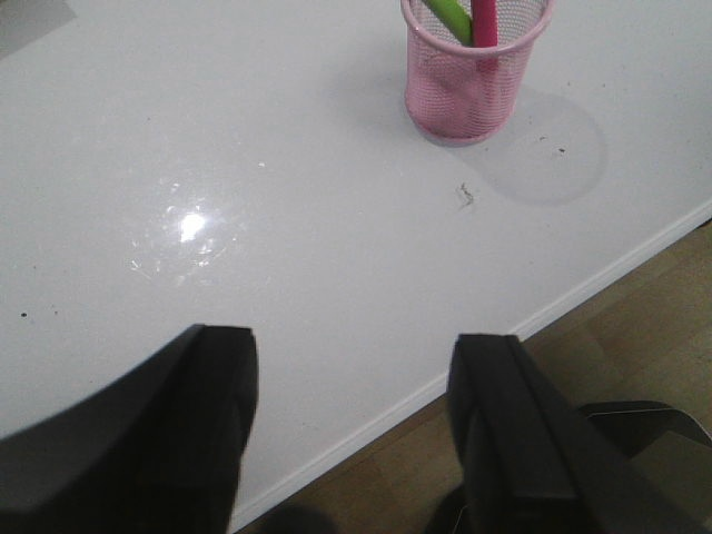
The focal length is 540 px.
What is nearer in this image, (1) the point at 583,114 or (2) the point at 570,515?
(2) the point at 570,515

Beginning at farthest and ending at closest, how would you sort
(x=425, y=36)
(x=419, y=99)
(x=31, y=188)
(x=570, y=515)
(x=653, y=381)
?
(x=653, y=381), (x=31, y=188), (x=419, y=99), (x=425, y=36), (x=570, y=515)

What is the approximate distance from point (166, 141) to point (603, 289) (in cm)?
32.7

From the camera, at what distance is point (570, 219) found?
366 millimetres

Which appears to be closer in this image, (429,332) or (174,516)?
(174,516)

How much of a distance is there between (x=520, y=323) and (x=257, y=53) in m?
0.29

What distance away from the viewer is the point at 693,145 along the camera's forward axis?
0.38 meters

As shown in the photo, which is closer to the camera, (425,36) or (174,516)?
(174,516)

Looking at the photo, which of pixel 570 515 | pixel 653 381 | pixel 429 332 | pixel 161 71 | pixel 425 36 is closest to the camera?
pixel 570 515

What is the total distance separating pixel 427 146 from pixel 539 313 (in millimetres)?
140

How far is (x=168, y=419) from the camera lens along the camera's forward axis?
0.285ft

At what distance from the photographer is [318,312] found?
0.36 metres

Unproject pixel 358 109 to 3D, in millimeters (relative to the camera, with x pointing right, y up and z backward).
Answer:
(1, 100, -412)

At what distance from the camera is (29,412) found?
348mm

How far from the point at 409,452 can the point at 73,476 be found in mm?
1020

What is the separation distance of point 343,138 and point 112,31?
0.737ft

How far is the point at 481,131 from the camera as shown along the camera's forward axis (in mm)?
385

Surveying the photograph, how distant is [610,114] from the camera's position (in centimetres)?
39.2

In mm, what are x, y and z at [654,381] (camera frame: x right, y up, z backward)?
(523, -244, -967)

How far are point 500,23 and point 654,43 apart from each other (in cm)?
13.5

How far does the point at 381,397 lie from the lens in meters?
0.33

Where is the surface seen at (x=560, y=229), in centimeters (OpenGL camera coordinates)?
(13.5, 0.8, -36.4)

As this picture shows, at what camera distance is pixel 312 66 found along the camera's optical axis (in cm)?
43.0
